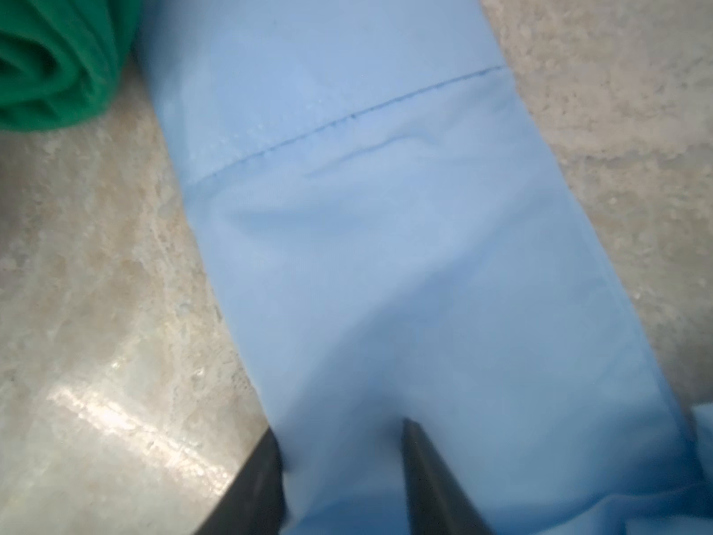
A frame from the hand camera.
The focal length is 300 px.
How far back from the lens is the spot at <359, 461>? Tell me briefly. The spot at <359, 461> sits 3.8in from the camera.
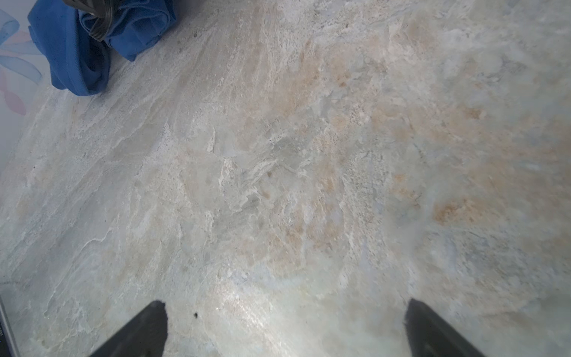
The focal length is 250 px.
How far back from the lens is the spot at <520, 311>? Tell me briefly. The spot at <520, 311> sits 5.4in from the camera.
